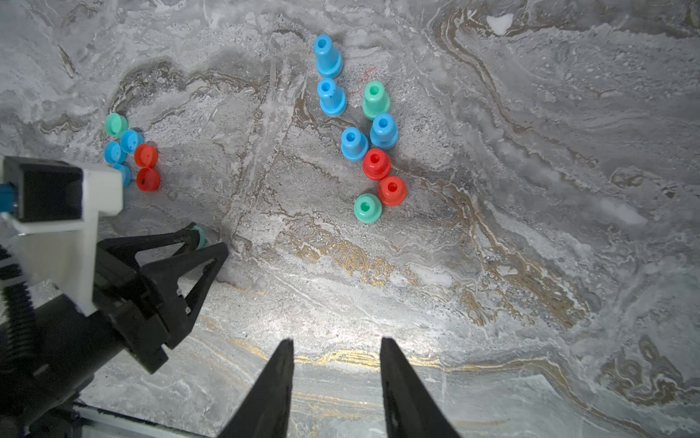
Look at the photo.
Input: Tell me if the tool tip is pointed at the red cap at pixel (377, 161) with no more than 2 centimeters of miss. Yes or no?
Output: No
Input: What lateral offset do the fingertips have to make up to be aligned with the blue cap at pixel (132, 139) (cm)?
Output: Roughly 25 centimeters left.
Input: Along the gripper's forward direction, how far do the fingertips have left to the red cap at pixel (377, 161) (cm)?
Output: 15 centimeters from the fingertips.
Input: Could you estimate how far the green cap at pixel (368, 206) is from the fingertips of the gripper (cm)?
Output: About 13 centimeters.
Input: how far till the fingertips are even with the blue cap at pixel (132, 139)
In cm, please.
Output: About 24 centimeters, forward only.
Input: vertical offset of the blue cap at pixel (132, 139) from the tool axis in the tool frame (cm)?
Output: Roughly 3 centimeters up.
